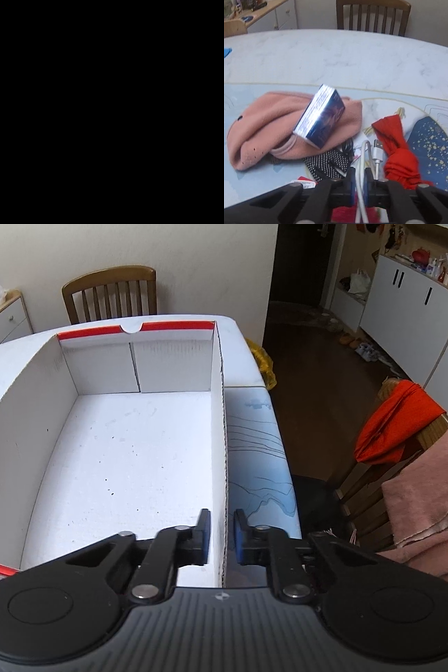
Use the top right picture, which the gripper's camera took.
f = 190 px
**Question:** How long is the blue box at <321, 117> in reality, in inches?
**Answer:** 3.0 in

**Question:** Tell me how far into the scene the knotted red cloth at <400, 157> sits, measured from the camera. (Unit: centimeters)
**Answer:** 22.9 cm

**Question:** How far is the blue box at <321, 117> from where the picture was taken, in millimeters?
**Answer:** 223 mm

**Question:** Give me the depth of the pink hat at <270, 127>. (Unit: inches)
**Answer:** 9.8 in

